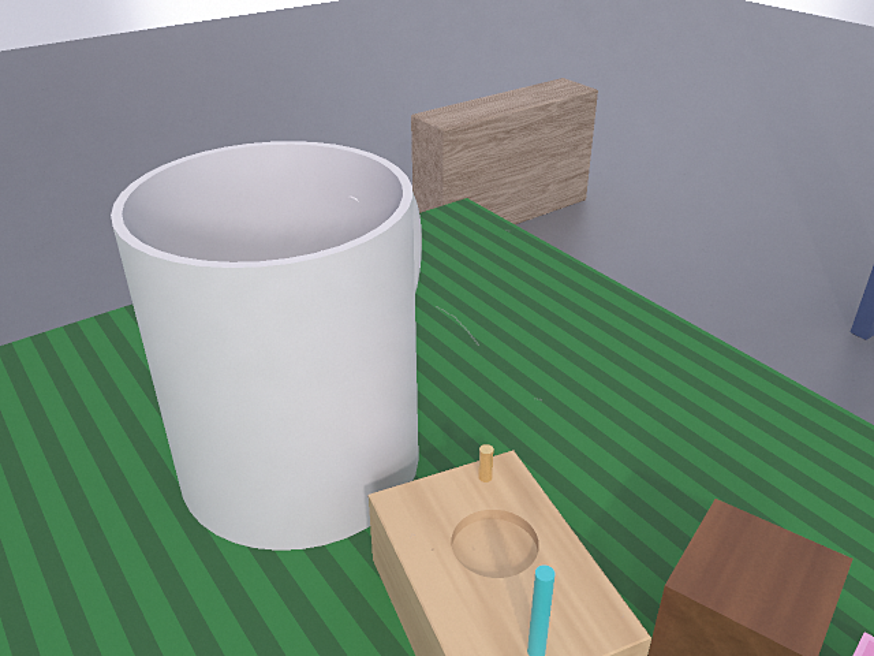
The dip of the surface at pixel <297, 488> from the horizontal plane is 90°.
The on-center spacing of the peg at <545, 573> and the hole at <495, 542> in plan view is 3.6cm.
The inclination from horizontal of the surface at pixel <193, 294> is 90°.
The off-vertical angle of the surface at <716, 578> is 90°.
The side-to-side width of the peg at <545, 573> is 0.5cm.
